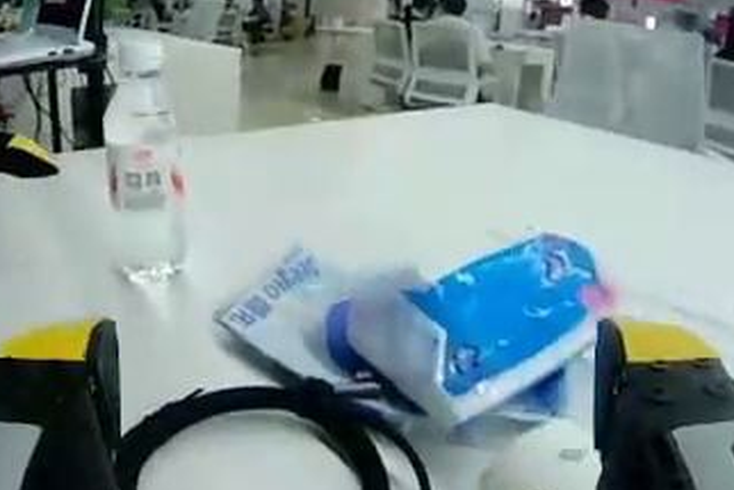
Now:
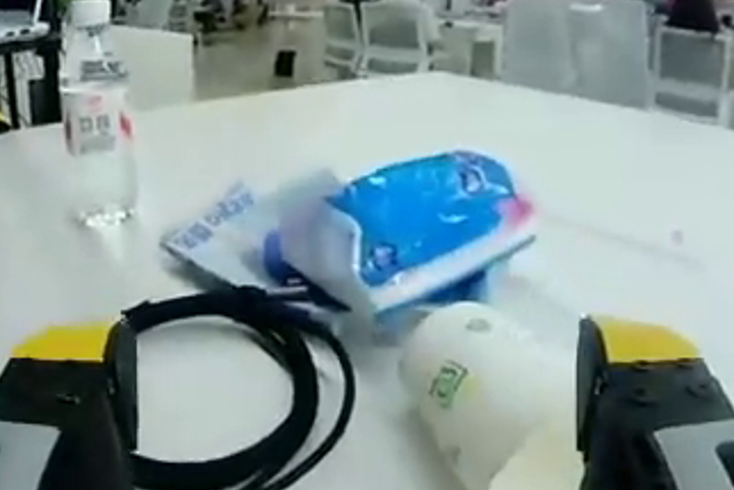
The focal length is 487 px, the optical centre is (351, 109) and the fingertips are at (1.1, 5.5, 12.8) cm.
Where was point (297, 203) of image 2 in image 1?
[372, 291]
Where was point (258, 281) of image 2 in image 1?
[325, 372]
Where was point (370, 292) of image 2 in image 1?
[452, 402]
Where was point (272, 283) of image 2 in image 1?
[340, 376]
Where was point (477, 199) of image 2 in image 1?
[561, 287]
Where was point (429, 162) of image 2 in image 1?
[515, 252]
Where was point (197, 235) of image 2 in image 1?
[254, 310]
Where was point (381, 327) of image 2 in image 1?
[459, 432]
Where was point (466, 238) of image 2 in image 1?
[551, 336]
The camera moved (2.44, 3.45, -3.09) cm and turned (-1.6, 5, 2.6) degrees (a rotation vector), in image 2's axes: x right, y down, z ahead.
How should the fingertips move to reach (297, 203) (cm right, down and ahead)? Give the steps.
Match in image 1: (372, 291)
Lens distortion: too large to triangulate
Depth ≈ 27.3 cm
Right of the camera = (x − centre x) × depth / focal length = (297 − 351) × 27.3 / 487 = -3.0 cm
Down from the camera = (y − centre y) × depth / focal length = (203 − 109) × 27.3 / 487 = 5.3 cm
Offset = (right, down, depth) − fingertips = (-3.0, 5.3, 27.3) − (1.1, 5.5, 12.8) = (-4.1, -0.2, 14.5) cm
Is that point where the fingertips would close? no
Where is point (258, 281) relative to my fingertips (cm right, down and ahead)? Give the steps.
Match in image 1: (325, 372)
Lens distortion: too large to triangulate
Depth ≈ 27.8 cm
Right of the camera ≈ -5.6 cm
Down from the camera ≈ 10.4 cm
Offset = (right, down, depth) − fingertips = (-5.6, 10.4, 27.8) − (1.1, 5.5, 12.8) = (-6.7, 4.9, 15.0) cm
Is that point where the fingertips would close? no
